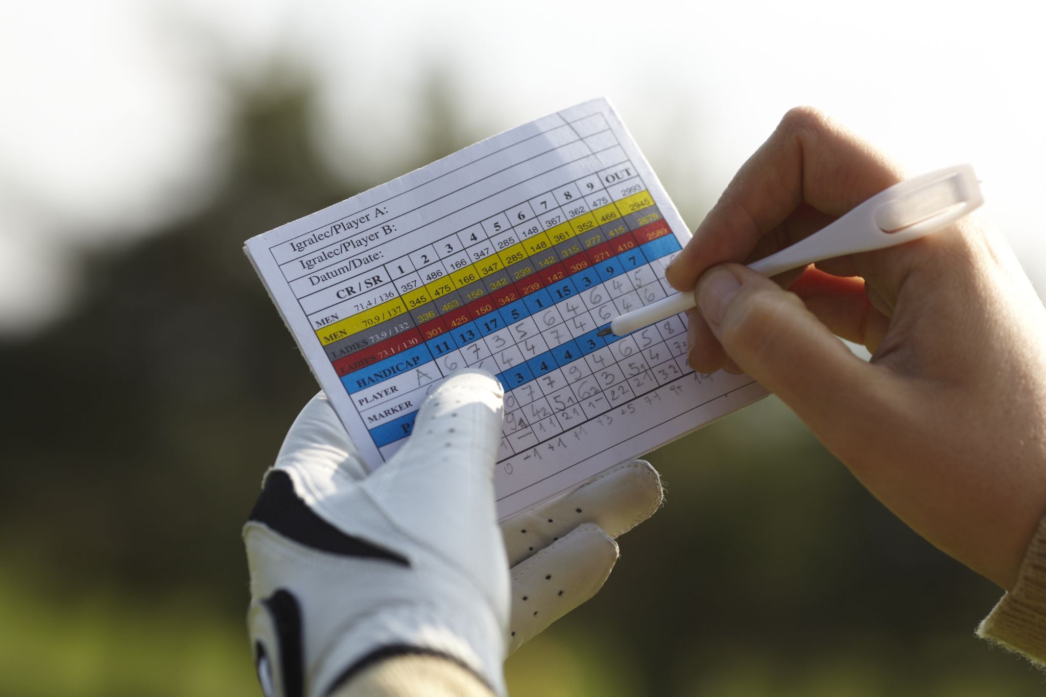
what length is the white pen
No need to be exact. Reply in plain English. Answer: It's about 11 centimeters long.
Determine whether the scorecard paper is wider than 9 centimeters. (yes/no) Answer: yes
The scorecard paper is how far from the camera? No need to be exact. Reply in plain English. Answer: Estimated at 28 centimeters.
